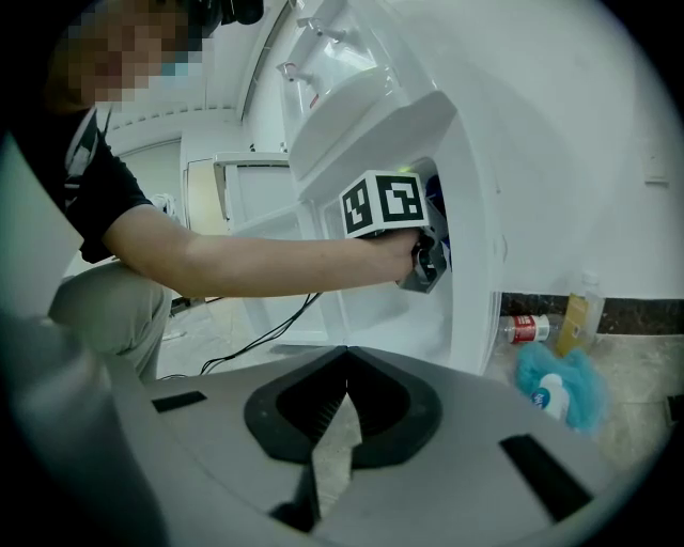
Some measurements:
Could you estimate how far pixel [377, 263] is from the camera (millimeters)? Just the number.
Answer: 168
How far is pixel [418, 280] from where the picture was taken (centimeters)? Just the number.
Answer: 21.0
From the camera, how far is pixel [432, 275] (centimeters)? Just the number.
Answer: 20.4
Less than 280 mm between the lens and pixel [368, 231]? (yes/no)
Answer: yes
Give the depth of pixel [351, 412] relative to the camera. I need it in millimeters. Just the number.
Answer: 238
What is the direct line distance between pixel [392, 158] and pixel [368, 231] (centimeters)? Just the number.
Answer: 9.7
